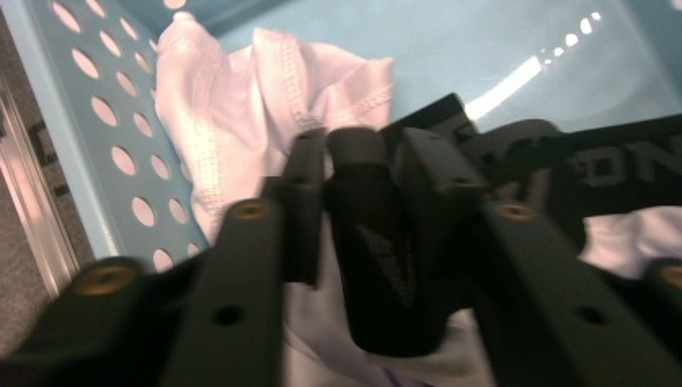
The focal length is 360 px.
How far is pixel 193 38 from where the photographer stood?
0.499 feet

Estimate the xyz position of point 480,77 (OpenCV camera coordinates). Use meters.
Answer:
(0.061, -0.051, 0.154)

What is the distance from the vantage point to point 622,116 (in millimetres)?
150

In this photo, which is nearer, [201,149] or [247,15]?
[201,149]

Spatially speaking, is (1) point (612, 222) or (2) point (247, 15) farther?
(2) point (247, 15)

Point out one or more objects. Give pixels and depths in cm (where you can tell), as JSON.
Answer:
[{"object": "black garment", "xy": [377, 266]}, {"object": "basket wall", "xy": [92, 120]}, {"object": "white cloth", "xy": [253, 95], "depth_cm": 14.4}]

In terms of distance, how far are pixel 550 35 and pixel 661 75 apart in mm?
48

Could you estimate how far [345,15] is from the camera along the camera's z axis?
16.0cm

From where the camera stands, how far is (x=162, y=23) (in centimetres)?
15.7

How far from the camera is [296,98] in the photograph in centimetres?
13.7

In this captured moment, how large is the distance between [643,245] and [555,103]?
66mm

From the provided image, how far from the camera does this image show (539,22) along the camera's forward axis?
155 mm

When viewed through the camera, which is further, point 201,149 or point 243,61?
point 243,61

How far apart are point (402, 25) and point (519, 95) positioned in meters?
0.060

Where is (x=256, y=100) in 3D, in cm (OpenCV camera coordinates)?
(-3.4, -3.8, 14.3)

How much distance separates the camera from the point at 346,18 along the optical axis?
6.29 inches

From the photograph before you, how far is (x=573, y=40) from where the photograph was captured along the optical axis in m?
0.153

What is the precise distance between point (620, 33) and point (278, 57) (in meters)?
0.147
